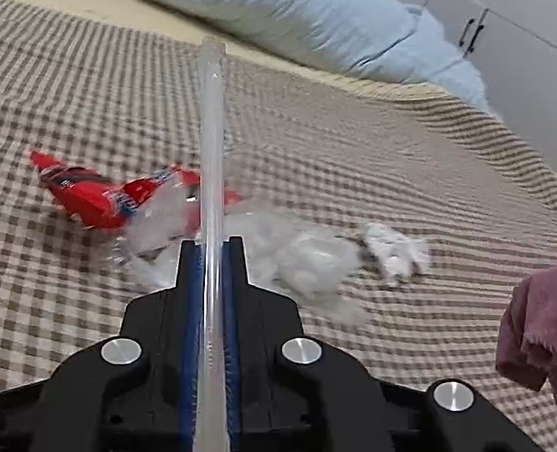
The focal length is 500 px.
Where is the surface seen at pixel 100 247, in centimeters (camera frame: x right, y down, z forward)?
(-11.1, 1.6, 30.0)

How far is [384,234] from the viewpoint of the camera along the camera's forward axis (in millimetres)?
449

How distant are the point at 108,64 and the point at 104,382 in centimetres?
55.5

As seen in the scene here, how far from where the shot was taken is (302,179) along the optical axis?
500mm

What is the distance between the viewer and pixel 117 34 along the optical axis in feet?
2.10

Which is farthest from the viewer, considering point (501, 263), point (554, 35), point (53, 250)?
point (554, 35)

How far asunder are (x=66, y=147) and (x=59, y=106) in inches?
3.15

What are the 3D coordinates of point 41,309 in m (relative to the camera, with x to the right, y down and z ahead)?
(-0.125, 0.050, 0.245)

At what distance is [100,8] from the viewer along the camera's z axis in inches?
28.25

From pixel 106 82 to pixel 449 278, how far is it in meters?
0.42

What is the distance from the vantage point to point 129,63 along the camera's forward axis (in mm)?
573

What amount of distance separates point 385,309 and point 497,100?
1.57 metres

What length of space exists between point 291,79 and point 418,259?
0.41 m

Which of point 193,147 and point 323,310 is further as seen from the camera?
point 193,147

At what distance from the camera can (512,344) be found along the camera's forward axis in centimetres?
22.3

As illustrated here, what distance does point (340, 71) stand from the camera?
2.864ft

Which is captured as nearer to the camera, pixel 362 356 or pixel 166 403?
pixel 166 403

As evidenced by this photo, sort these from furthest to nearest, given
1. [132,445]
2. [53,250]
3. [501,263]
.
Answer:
[501,263], [53,250], [132,445]

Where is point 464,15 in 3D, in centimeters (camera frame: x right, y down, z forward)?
(82.1, -84.6, 186.3)

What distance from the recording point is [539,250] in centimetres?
58.8

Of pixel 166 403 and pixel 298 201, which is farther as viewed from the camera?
pixel 298 201

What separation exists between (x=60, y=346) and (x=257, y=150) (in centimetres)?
32.4

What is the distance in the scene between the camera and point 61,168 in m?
0.29
